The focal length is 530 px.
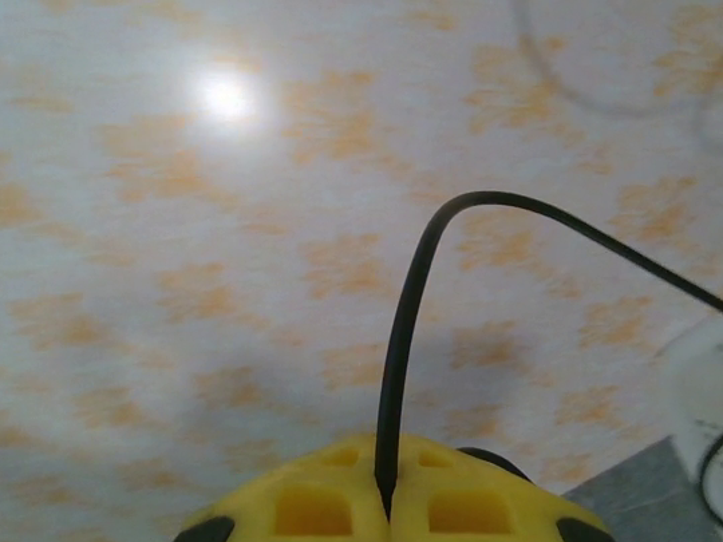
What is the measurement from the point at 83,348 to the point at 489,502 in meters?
0.353

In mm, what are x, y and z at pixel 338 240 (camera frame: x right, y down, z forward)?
(-13, -18, 307)

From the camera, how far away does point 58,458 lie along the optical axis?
1.442 ft

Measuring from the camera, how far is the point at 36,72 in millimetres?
241

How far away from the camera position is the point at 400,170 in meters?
0.278

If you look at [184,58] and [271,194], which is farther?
[271,194]

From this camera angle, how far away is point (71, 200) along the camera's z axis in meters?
0.285

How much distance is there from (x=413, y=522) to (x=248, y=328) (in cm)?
30.0

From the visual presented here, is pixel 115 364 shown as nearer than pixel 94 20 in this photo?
No

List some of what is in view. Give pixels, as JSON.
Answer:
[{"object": "thin black wire", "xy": [406, 333]}]

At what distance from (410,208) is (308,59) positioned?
9.7 centimetres

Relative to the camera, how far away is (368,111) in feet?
0.842

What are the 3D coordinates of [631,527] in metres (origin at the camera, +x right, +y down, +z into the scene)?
(0.233, 0.222, 0.438)

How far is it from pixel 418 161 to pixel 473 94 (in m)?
0.044

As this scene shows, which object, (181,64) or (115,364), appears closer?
(181,64)

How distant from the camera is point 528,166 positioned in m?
0.279

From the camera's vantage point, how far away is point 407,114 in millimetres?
258

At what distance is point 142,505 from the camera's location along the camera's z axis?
494 millimetres
